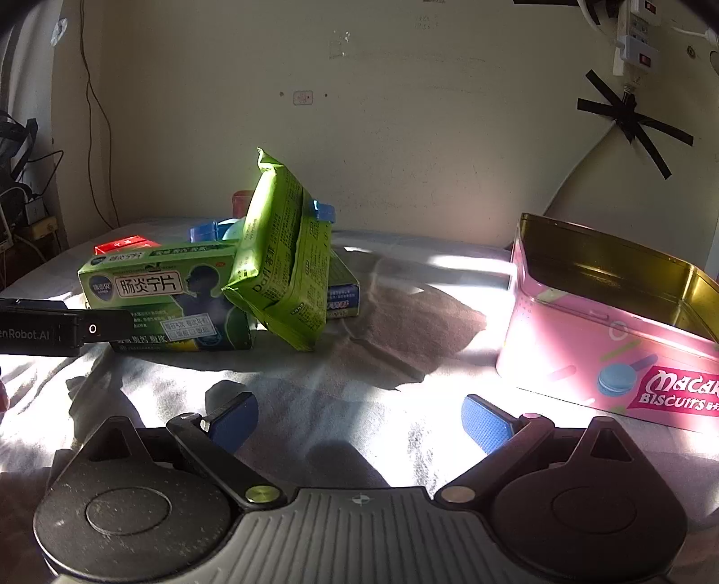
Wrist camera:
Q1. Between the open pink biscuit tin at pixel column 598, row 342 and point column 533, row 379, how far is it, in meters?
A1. Approximately 0.051 meters

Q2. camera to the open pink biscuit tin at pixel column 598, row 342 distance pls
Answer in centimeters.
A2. Approximately 17.0 centimeters

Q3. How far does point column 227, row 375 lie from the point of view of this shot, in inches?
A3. Approximately 8.0 inches

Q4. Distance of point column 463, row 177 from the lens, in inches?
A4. Approximately 17.7 inches

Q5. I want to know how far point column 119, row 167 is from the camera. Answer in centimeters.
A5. Approximately 56.6 centimeters

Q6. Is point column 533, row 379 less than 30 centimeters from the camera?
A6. Yes

